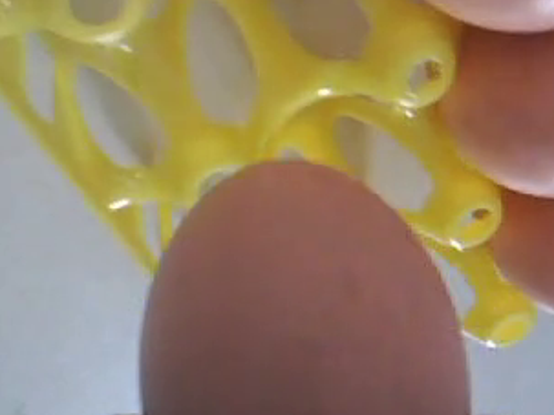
The depth of the brown egg at pixel column 304, row 357 is 10.2 centimetres.
When the point at column 154, row 370 and the point at column 390, row 172 are compared by distance to the camera, the closer is the point at column 154, row 370.
The camera is separated from the point at column 83, row 412 by 28.2 centimetres.
The range from the camera to the point at column 50, row 170 is 23.0 centimetres.
